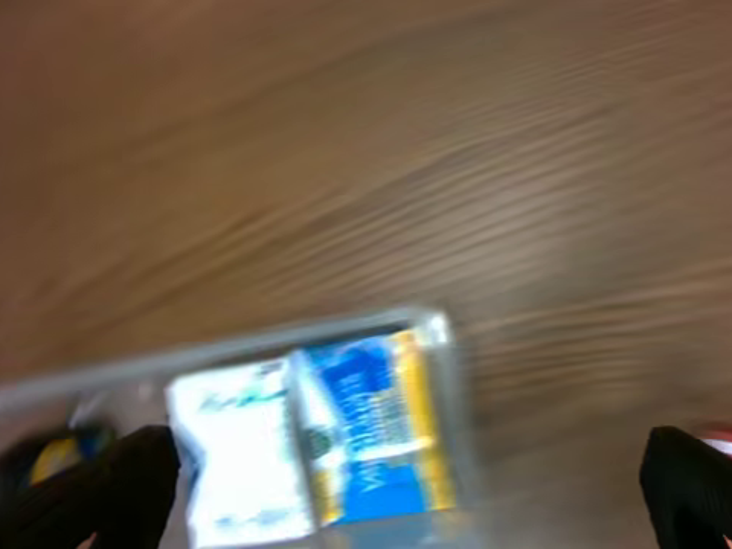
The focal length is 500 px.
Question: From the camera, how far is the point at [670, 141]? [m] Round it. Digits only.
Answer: 0.31

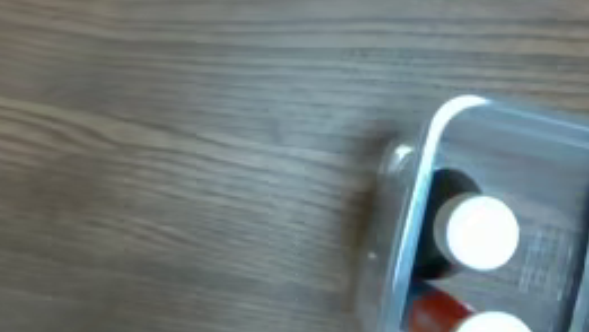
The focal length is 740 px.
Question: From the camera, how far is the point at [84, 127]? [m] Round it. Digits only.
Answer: 0.38

